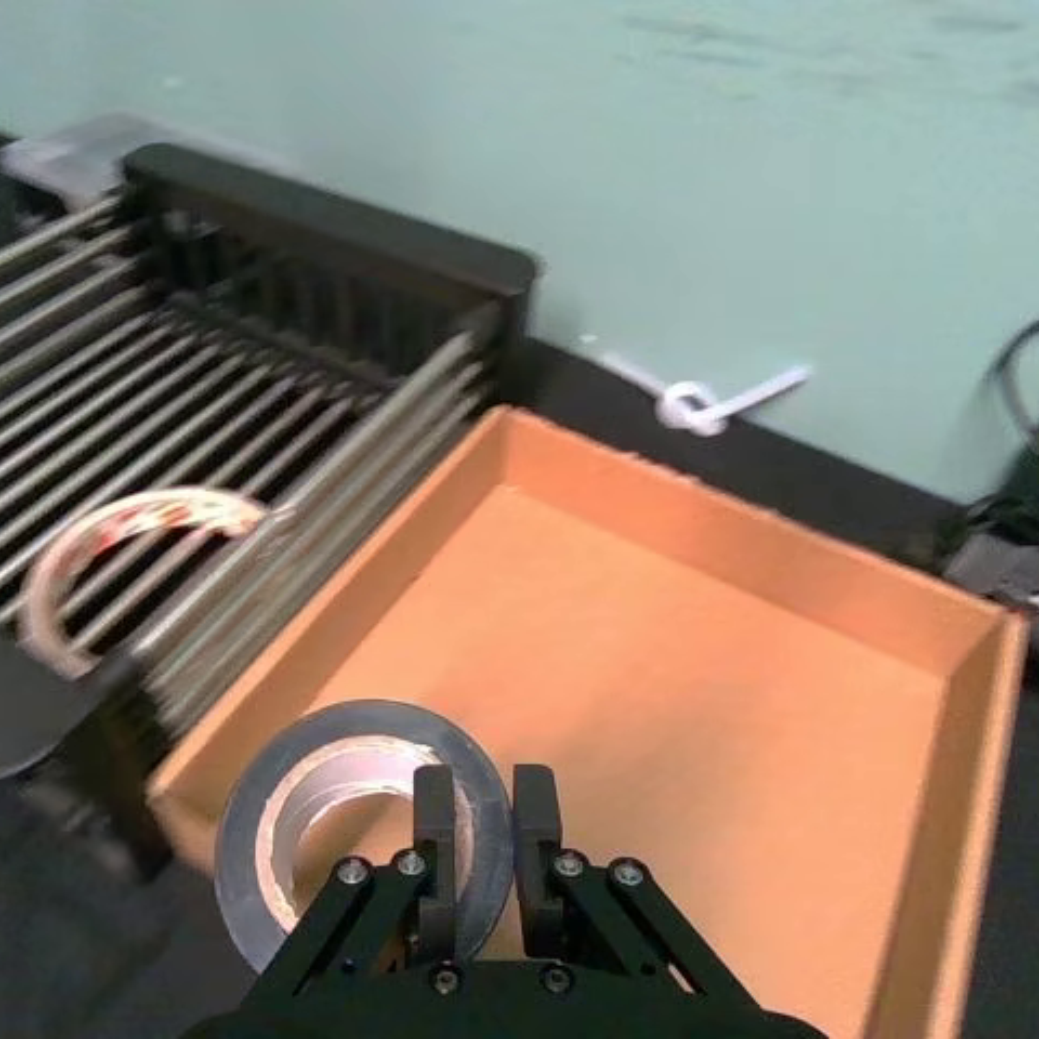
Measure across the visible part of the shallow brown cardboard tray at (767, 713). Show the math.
True span ≈ 20.6 cm
Edge pixels: (294, 623), (997, 808)
Span in the image = √((997 − 294)² + (808 − 623)²) = 727 px
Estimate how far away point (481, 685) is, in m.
0.299
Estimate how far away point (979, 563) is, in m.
0.293
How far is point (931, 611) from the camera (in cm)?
29.2
